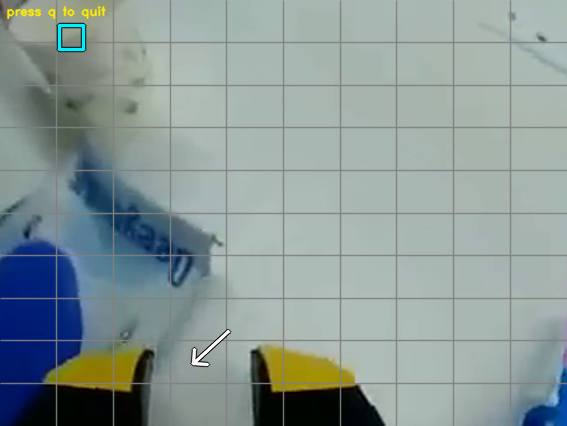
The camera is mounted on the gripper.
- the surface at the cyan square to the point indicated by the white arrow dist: 6 inches
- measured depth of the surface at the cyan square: 6 inches
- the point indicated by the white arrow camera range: 6 inches
